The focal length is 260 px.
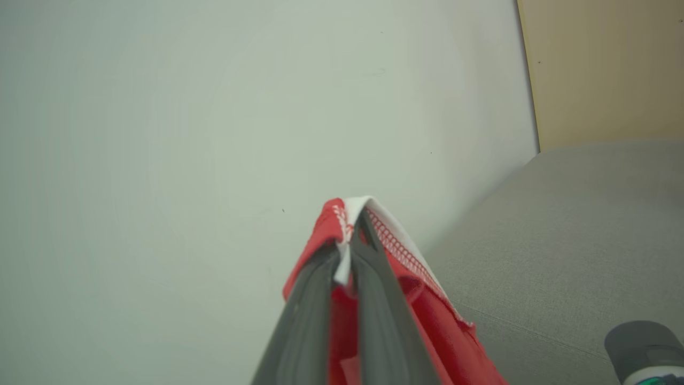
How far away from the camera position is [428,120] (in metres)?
0.865

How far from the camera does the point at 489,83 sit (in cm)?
106.5

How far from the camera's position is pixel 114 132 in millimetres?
416

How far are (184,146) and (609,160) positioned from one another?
3.815 ft

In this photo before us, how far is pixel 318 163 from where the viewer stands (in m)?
0.646

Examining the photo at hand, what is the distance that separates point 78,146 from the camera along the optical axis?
39.0 centimetres

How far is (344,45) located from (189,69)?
0.376 m

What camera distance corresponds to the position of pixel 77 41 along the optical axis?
1.239ft

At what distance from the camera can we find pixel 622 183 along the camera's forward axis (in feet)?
2.107

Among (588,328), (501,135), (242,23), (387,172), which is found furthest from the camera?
(501,135)

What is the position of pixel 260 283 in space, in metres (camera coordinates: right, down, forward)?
(-0.186, 0.179, 0.572)

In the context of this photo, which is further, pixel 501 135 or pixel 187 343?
pixel 501 135

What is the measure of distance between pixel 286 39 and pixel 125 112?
0.355 metres

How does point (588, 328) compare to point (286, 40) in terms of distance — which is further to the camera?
point (286, 40)

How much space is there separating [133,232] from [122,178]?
0.095 meters

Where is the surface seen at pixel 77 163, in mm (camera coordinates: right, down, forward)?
(-427, -63, 391)

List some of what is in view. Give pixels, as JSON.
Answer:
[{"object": "clothing", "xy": [427, 304]}]

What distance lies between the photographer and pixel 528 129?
4.064 feet
